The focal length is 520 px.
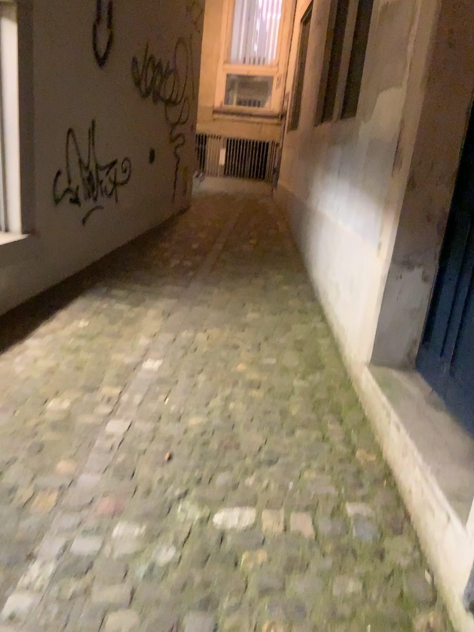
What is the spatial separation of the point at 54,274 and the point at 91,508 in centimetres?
198

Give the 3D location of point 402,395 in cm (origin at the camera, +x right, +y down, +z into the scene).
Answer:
(68, 35, 215)

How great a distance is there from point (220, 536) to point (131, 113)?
11.6 feet

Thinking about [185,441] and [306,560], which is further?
[185,441]

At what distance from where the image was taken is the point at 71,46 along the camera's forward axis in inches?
122

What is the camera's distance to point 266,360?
2729 mm

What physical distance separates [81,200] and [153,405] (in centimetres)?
187

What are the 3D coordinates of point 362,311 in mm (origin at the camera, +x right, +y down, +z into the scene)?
(599, 9, 2467)

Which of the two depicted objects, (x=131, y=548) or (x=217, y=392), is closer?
(x=131, y=548)

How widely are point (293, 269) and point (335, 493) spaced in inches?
105

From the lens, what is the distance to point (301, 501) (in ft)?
5.83

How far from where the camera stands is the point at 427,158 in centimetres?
210

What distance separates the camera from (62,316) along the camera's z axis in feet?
9.73

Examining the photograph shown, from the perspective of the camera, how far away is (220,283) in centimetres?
380

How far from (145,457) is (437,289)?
140 cm

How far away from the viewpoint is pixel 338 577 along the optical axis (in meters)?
1.49

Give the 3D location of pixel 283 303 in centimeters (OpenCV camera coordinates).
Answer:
(32, -4, 355)

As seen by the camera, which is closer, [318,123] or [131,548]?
[131,548]

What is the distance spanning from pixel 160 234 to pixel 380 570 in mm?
3842

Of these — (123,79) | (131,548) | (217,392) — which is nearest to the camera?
(131,548)

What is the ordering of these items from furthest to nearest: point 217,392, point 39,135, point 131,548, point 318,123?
point 318,123 → point 39,135 → point 217,392 → point 131,548

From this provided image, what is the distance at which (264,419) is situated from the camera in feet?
7.27

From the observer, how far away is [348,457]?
2.03m
